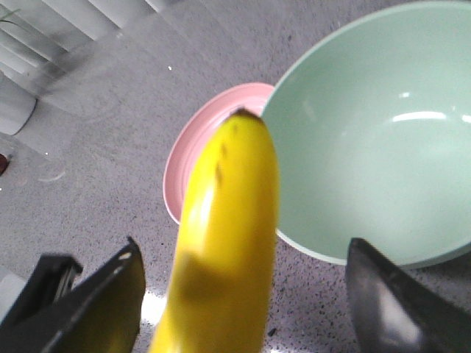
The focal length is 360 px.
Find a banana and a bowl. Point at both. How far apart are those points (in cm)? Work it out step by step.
Banana: at (218, 294), depth ≈ 11.3 cm
Bowl: at (366, 118), depth ≈ 32.6 cm
Difference across the image ≈ 14.9 cm
Depth difference = 32.6 - 11.3 = 21.3 cm
Distance = √(difference across the image² + depth difference²) = √(14.9² + 21.3²) = 26.0 cm
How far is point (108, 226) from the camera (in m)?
0.56
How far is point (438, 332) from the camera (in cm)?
6.6
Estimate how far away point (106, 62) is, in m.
0.93
